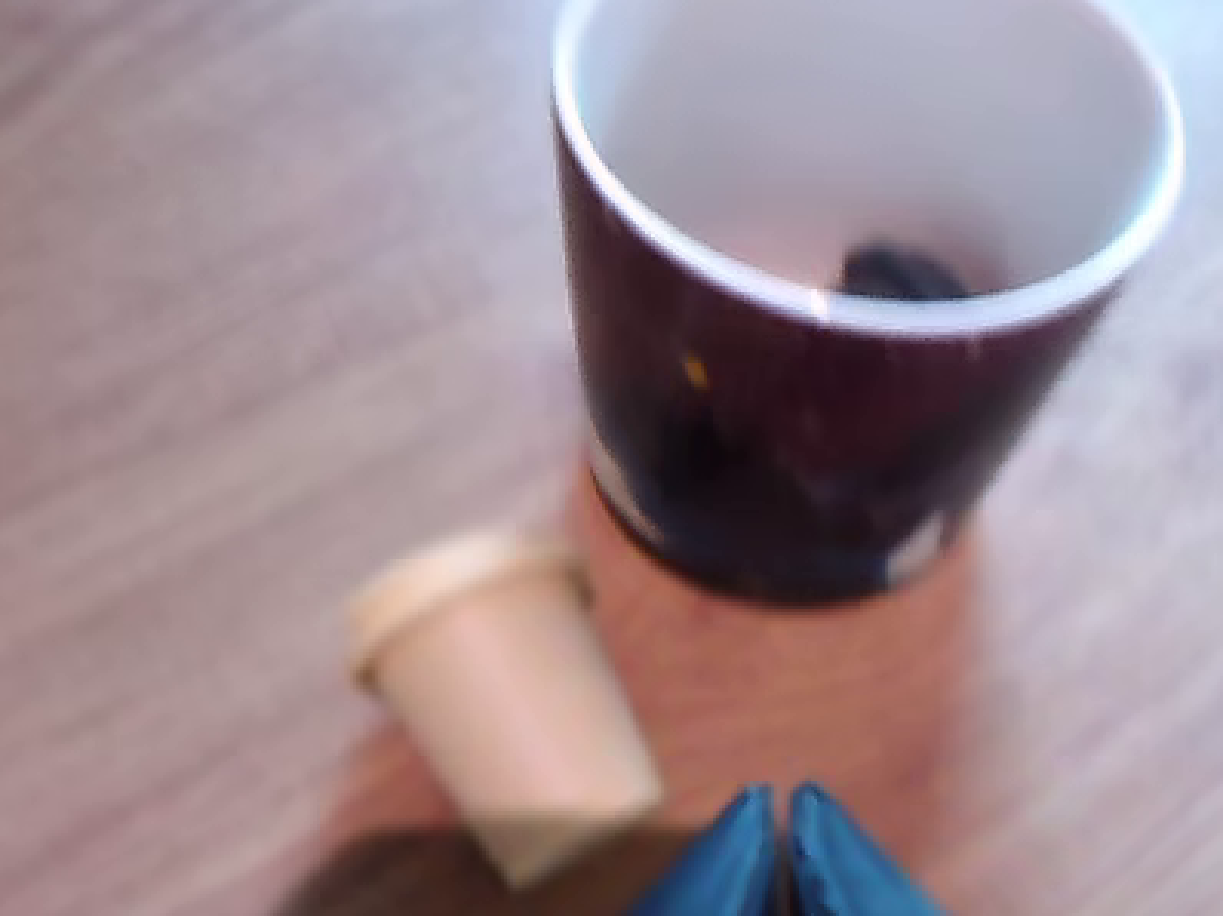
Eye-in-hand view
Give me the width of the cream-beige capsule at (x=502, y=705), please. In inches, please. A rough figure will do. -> About 1 in
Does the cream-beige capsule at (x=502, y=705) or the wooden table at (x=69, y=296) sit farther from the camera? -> The wooden table
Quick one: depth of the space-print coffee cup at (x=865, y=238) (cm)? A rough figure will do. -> About 23 cm
